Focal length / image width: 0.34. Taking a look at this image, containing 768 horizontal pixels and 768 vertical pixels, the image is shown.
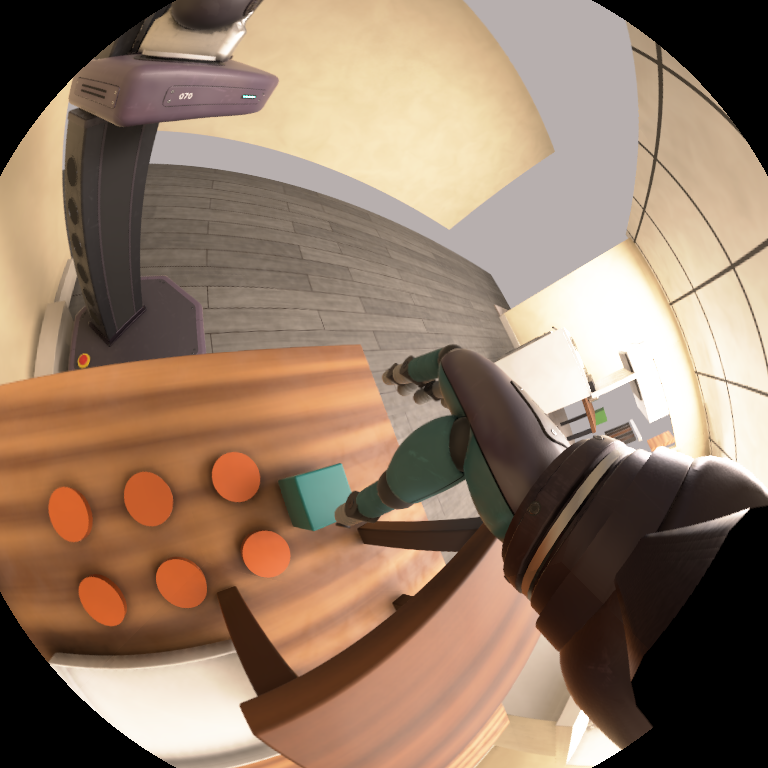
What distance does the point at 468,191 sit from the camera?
3451 mm

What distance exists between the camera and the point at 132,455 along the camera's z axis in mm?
136

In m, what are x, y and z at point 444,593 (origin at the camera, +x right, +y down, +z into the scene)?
(0.027, 0.093, 0.089)

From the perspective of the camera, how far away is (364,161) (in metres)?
2.477

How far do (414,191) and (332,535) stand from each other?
170.36 inches

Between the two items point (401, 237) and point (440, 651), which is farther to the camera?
point (401, 237)

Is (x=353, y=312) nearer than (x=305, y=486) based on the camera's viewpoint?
No

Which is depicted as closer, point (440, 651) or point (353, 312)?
point (440, 651)

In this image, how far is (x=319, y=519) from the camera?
18.0 centimetres

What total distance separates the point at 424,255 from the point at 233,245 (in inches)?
89.12

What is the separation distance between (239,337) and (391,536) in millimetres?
1145

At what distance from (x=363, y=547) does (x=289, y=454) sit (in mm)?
124

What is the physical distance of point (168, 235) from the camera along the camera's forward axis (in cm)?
92.7

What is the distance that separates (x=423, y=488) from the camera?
4.05 inches

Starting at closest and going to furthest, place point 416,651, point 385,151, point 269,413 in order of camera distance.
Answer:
point 416,651 < point 269,413 < point 385,151

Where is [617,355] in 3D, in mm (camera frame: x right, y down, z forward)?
(3269, -399, 2648)

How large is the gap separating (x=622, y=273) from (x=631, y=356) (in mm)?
1788

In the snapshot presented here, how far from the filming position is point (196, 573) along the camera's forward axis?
0.414 feet

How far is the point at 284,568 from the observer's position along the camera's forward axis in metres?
0.173

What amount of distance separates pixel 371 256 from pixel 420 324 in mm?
727

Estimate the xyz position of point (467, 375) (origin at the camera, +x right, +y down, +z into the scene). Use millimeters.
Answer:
(36, -4, 109)

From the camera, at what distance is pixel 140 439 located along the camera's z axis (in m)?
0.145

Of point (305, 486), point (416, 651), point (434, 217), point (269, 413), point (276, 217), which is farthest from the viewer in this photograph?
point (434, 217)
